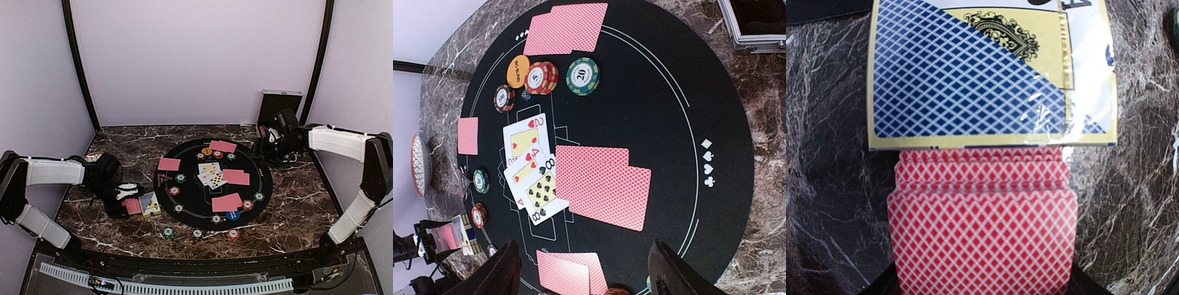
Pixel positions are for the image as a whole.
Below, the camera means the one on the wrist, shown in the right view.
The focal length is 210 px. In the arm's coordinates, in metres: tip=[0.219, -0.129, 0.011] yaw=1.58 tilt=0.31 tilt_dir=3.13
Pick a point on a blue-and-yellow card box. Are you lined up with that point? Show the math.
Blue-and-yellow card box: at (988, 74)
Where the gripper would land: (982, 258)
Offset right in the picture ≈ 0.003 m
Offset up in the picture ≈ 0.080 m
Picture right, in the arm's axes = (cos(yaw), sin(yaw)) = (cos(1.58), sin(1.58)) = (-0.009, 1.000)
Picture up, in the arm's axes = (-sin(yaw), cos(yaw)) = (-1.000, -0.009)
Move = offset right × picture right + offset up × picture up = 0.003 × (-0.009, 1.000) + 0.080 × (-1.000, -0.009) = (-0.080, 0.002) m
Target = tip + move = (0.219, -0.129) + (-0.080, 0.002) = (0.139, -0.127) m
Distance to move = √((-0.080)² + 0.002²) = 0.080 m
Lined up (within 0.02 m)? 0.080 ≥ 0.02, so no
